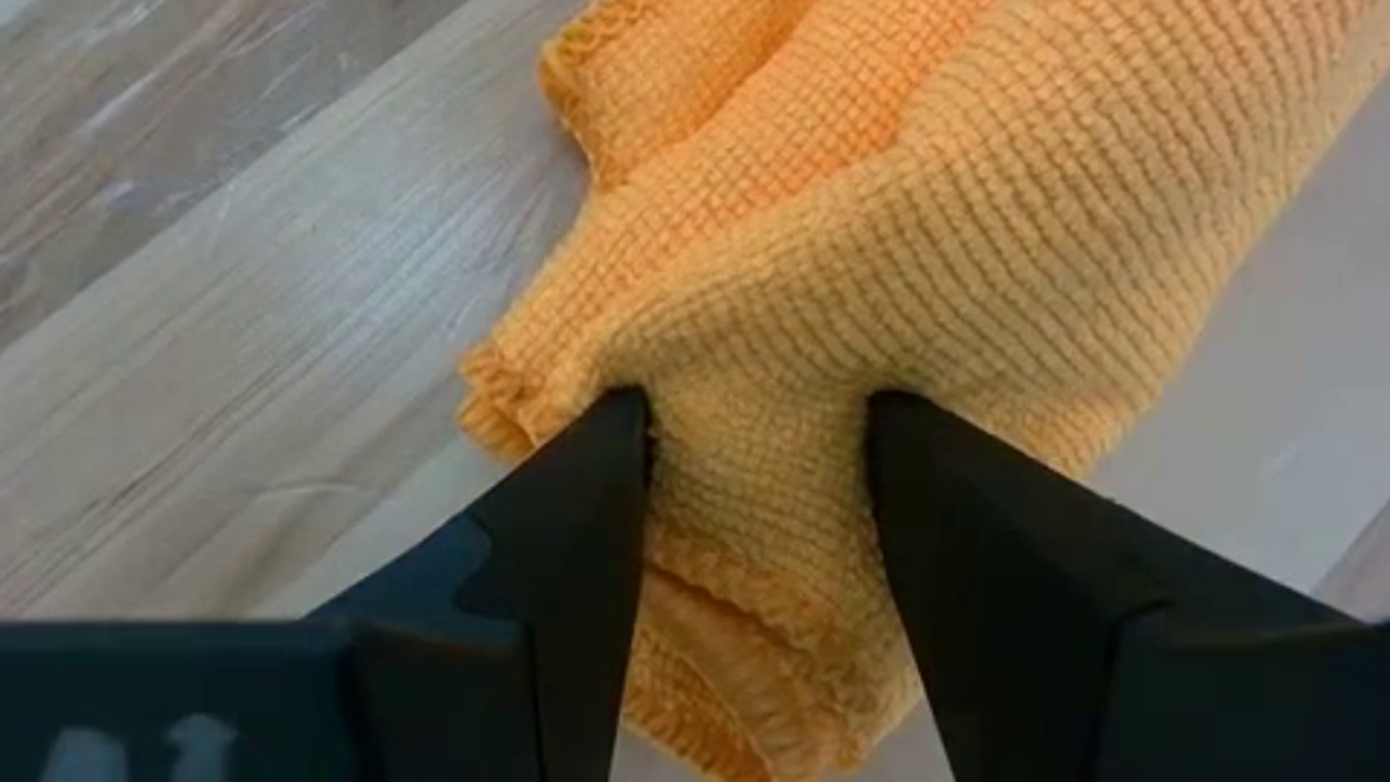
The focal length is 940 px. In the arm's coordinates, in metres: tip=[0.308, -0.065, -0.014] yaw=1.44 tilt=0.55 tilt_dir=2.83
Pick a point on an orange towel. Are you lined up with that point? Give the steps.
Orange towel: at (959, 97)
Where the gripper would land: (749, 434)
Offset right in the picture ≈ 0.019 m
Offset up in the picture ≈ 0.033 m
Picture right, in the arm's axes = (cos(yaw), sin(yaw)) = (cos(1.44), sin(1.44)) = (0.130, 0.991)
Picture up, in the arm's axes = (-sin(yaw), cos(yaw)) = (-0.991, 0.130)
Move = offset right * picture right + offset up * picture up = 0.019 * (0.130, 0.991) + 0.033 * (-0.991, 0.130) = (-0.030, 0.023) m
Goal = tip + move = (0.308, -0.065) + (-0.030, 0.023) = (0.278, -0.042) m
Distance to move = sqrt((-0.030)^2 + 0.023^2) = 0.038 m
Lined up (within 0.02 m)? 0.038 >= 0.02, so no
